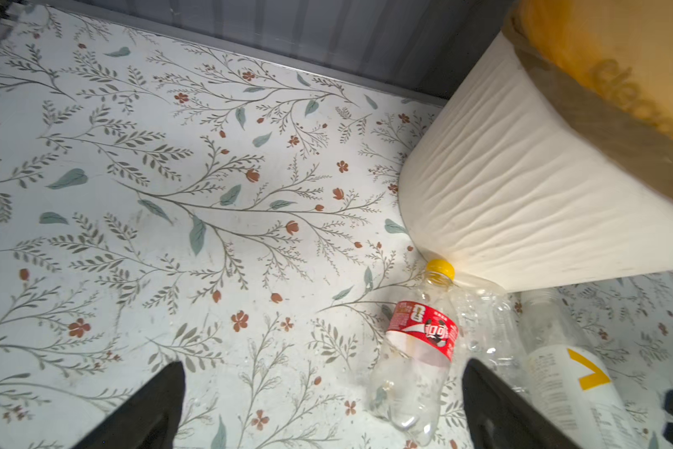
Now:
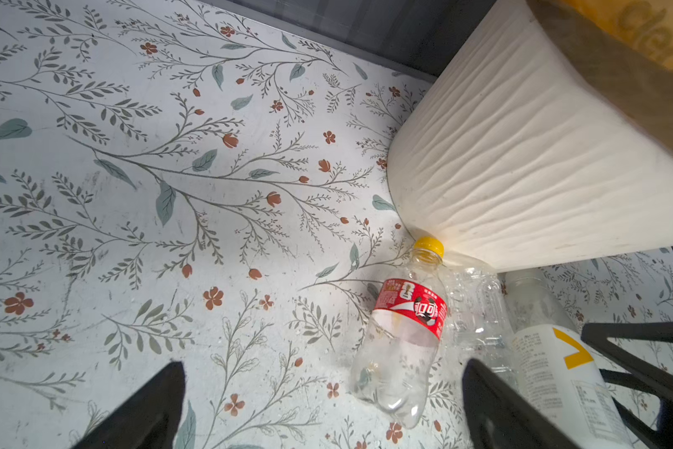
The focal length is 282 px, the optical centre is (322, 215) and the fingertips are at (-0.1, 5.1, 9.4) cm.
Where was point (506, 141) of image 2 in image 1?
[504, 173]
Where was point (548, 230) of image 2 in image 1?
[552, 255]
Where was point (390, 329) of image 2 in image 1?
[403, 349]
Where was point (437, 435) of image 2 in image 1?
out of view
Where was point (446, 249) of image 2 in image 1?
[457, 271]
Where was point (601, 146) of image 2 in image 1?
[589, 181]
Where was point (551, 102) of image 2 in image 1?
[541, 141]
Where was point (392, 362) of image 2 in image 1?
[407, 381]
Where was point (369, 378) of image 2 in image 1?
[384, 397]
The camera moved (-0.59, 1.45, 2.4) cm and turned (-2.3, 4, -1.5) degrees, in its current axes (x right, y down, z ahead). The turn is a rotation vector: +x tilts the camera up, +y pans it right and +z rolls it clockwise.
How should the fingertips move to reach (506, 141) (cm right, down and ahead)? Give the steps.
Match in image 1: (504, 173)
Lens distortion: small, but non-square pixels can throw off triangulation
Estimated depth ~ 20.4 cm
Right of the camera ~ 13.3 cm
Down from the camera ~ -5.0 cm
Offset = (right, down, depth) - fingertips = (13.3, -5.0, 20.4) - (-0.1, 5.1, 9.4) = (13.4, -10.1, 11.0) cm
Would the fingertips close on that exact spot? no
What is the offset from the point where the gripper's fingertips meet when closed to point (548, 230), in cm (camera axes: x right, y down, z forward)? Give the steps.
Match in image 1: (552, 255)
Lens distortion: small
Without the rotation = (552, 255) rotated by (2.3, -4, 1.5) degrees = (519, 247)
Parallax in x = 519 - 548 = -29 px
Pixels from centre = 519 - 322 = 197 px
Depth = (focal length * move right - pixels from centre * move ahead) / parallax = (282 * (-0.59) - 197 * 2.4) / (-29) = (-166.38 - 472.8) / (-29) = -639.18 / (-29) = 22.0 cm
Right of the camera = (x - centre x) * depth / focal length = (548 - 322) * 22.0 / 282 = 17.6 cm
Down from the camera = (y - centre y) * depth / focal length = (230 - 215) * 22.0 / 282 = 1.2 cm
Offset = (right, down, depth) - fingertips = (17.6, 1.2, 22.0) - (-0.1, 5.1, 9.4) = (17.7, -3.9, 12.6) cm
Would the fingertips close on that exact spot? no
